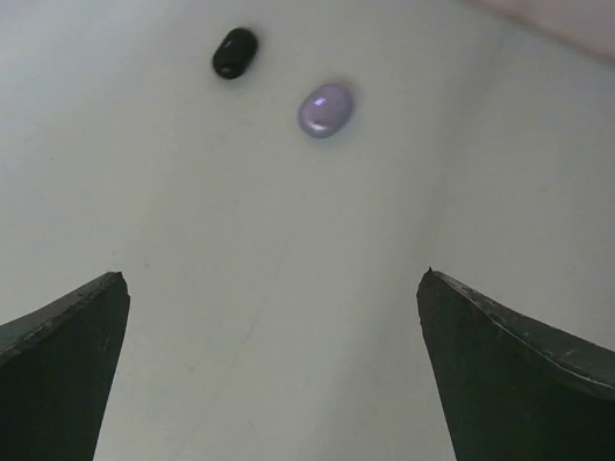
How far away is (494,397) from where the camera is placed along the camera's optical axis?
0.333 ft

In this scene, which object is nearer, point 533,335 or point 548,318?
point 533,335

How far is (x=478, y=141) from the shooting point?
540 millimetres

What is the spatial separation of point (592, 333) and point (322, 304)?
0.249m

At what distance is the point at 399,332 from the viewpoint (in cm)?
46.9

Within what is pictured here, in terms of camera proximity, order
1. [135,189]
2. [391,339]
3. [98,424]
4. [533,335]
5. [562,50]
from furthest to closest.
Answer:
[562,50], [135,189], [391,339], [98,424], [533,335]

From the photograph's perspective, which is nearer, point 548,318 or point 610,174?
point 548,318

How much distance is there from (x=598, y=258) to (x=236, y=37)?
0.435 m

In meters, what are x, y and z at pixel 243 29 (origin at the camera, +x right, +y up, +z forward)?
(-0.072, 0.226, 0.554)

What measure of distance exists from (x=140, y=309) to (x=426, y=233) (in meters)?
0.287

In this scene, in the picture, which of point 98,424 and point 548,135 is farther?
point 548,135

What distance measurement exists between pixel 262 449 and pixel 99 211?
0.278m

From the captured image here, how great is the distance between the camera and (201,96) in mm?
544

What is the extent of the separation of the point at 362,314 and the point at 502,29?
37.7 cm

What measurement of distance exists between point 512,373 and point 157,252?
0.431m

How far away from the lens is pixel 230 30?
0.557m

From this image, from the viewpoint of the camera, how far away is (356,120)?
1.778 feet

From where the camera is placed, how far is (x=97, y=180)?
0.505 m

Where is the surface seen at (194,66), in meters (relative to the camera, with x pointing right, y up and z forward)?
(-0.128, 0.186, 0.556)

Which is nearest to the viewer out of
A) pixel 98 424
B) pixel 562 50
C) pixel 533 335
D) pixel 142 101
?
pixel 533 335

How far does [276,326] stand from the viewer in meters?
0.466

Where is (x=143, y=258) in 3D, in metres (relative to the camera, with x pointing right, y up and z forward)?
(-0.161, -0.027, 0.481)

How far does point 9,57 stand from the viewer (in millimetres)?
551
